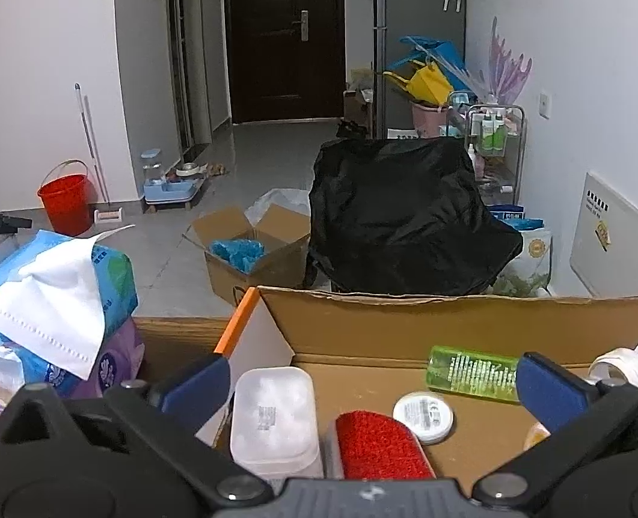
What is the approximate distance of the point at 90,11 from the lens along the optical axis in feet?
6.325

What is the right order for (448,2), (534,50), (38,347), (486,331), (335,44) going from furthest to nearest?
(335,44) → (448,2) → (534,50) → (486,331) → (38,347)

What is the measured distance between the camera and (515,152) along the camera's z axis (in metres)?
1.660

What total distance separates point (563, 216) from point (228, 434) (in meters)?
1.406

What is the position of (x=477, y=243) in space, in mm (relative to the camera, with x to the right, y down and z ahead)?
(426, -40, 1160)

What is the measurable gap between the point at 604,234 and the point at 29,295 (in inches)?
49.90

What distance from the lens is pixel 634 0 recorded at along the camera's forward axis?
0.781 meters

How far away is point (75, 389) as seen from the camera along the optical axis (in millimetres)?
242

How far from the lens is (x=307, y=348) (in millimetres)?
342

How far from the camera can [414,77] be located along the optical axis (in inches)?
87.24

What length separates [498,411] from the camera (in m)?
0.285

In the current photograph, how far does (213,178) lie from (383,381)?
2813 millimetres

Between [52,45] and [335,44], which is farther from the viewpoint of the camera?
[335,44]

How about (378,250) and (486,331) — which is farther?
(378,250)

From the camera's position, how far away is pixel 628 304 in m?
0.274

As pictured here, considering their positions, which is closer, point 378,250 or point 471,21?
point 378,250

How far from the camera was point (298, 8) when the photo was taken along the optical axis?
3781mm

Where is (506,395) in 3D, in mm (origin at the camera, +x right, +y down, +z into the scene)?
(129, 97, 286)

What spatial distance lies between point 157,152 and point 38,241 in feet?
7.943

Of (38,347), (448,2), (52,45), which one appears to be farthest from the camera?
(448,2)

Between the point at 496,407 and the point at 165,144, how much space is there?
2.969 meters

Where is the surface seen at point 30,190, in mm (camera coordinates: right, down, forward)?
(-1842, -411, 2407)

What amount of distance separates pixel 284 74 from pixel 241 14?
75.1 cm
